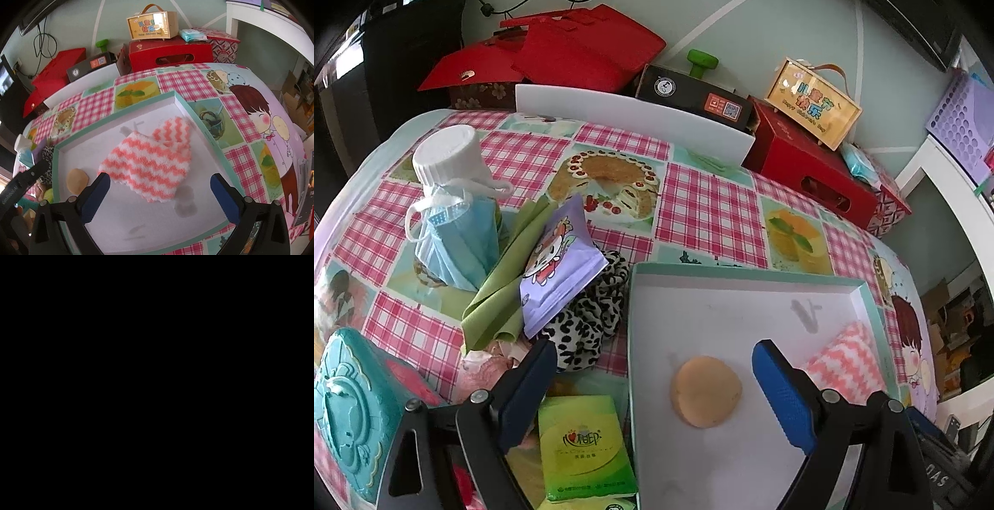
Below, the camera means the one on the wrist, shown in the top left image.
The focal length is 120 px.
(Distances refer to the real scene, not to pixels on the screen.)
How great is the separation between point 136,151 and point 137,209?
3.36 inches

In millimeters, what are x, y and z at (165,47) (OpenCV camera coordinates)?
(21, -331, 347)

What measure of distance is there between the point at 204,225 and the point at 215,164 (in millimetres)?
91

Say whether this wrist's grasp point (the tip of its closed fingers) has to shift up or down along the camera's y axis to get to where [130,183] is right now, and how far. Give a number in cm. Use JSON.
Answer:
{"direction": "down", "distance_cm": 2.5}

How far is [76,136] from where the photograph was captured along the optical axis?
20.7 centimetres

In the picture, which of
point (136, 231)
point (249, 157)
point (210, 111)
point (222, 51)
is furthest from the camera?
point (222, 51)

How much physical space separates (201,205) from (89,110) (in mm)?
326

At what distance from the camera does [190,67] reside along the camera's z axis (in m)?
0.309

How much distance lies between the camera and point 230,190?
72 mm

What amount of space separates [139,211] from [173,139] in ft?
0.392

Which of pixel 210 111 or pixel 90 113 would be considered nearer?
pixel 210 111

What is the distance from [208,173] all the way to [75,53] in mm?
712

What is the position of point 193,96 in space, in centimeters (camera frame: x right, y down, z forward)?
(7.6, -9.3, 24.7)

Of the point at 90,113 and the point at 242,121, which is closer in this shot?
the point at 242,121

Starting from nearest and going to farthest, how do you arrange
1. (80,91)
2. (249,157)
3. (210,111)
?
1. (249,157)
2. (210,111)
3. (80,91)

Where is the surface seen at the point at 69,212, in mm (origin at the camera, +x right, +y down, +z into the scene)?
(-55, 45, 47)

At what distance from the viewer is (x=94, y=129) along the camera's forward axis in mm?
214

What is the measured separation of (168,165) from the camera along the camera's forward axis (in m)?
0.144

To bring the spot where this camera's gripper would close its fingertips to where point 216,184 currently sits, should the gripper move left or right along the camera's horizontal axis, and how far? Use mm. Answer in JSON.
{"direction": "right", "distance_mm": 47}

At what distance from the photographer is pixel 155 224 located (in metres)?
0.135

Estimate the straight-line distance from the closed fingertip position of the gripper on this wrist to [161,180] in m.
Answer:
0.023

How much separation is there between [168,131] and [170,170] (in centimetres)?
6.7

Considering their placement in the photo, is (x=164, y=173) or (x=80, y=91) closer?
(x=164, y=173)

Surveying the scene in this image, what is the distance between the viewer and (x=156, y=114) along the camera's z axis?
228 mm

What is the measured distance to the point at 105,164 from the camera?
15.3 cm

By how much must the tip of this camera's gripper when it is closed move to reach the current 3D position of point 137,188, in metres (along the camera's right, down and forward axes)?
(-0.029, 0.029, 0.017)

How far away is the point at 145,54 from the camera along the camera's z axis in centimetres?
35.6
